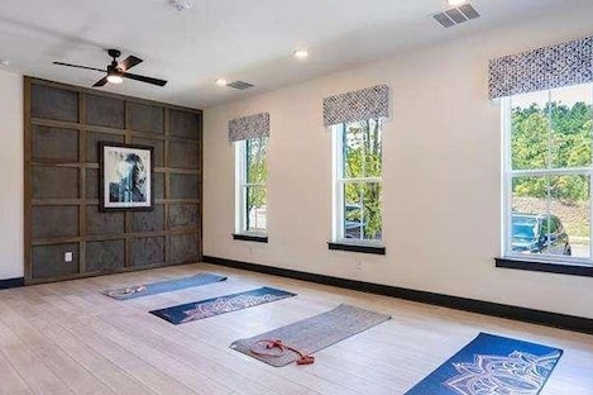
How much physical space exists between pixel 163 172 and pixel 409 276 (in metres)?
4.48

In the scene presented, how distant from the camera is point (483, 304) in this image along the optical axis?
13.5 ft

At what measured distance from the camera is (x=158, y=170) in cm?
680

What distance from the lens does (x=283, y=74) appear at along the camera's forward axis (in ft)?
17.9

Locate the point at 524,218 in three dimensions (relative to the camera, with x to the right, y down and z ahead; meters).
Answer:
(2.27, 0.21, 4.02)

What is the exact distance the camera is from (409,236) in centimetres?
469

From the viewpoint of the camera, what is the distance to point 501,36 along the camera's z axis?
4063 millimetres

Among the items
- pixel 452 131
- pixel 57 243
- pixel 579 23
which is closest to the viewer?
pixel 579 23

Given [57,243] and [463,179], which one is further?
[57,243]

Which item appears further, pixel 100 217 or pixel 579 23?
pixel 100 217

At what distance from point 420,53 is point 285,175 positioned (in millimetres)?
2517

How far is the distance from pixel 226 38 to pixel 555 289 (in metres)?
4.05

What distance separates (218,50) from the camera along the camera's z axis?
15.0 ft

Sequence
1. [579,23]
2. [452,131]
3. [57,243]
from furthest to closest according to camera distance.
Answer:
[57,243], [452,131], [579,23]

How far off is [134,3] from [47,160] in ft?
10.5

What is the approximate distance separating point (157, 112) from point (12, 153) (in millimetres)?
2307

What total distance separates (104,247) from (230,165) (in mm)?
2437

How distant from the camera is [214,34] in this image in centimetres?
413

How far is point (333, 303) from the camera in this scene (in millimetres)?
4537

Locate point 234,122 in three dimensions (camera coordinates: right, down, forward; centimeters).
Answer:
(-107, -128, 680)

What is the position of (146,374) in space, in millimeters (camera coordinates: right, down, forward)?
(-1041, 1219, 2681)

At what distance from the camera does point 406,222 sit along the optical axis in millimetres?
4718

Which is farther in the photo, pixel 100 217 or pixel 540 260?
pixel 100 217
